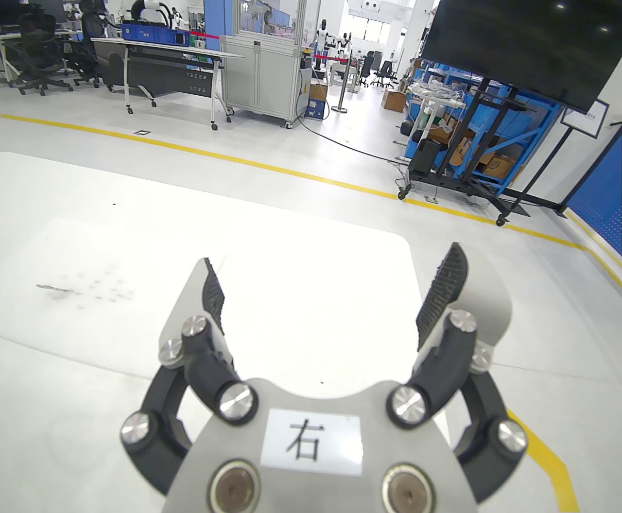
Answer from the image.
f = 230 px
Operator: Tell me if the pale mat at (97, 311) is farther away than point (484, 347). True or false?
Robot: True
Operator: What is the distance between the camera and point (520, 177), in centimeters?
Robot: 244.7 cm
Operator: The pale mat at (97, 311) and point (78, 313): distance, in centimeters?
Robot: 2.3 cm
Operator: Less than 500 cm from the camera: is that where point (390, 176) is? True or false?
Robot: True
